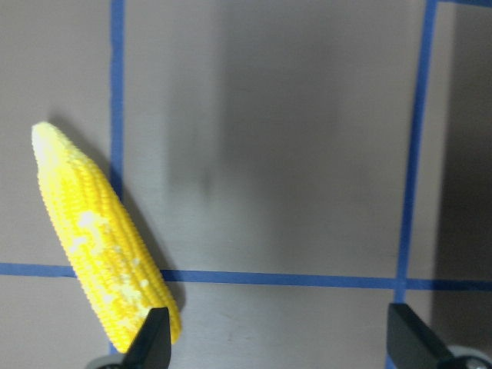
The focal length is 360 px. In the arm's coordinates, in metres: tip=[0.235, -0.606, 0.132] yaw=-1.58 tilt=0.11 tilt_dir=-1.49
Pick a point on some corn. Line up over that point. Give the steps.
Corn: pixel (100, 254)
Going straight down, the gripper lands at: (246, 237)
Gap right in the picture ≈ -0.105 m
Gap up in the picture ≈ 0.003 m
Picture right, in the arm's axes = (cos(yaw), sin(yaw)) = (cos(-1.58), sin(-1.58)) = (-0.009, -1.000)
Picture up, in the arm's axes = (-sin(yaw), cos(yaw)) = (1.000, -0.009)
Move = gap right × picture right + gap up × picture up = -0.105 × (-0.009, -1.000) + 0.003 × (1.000, -0.009) = (0.004, 0.105) m
New position = tip + move = (0.235, -0.606) + (0.004, 0.105) = (0.239, -0.501) m
Distance to move = √(0.004² + 0.105²) = 0.105 m
Lined up before the move (within 0.02 m)? 0.105 ≥ 0.02, so no
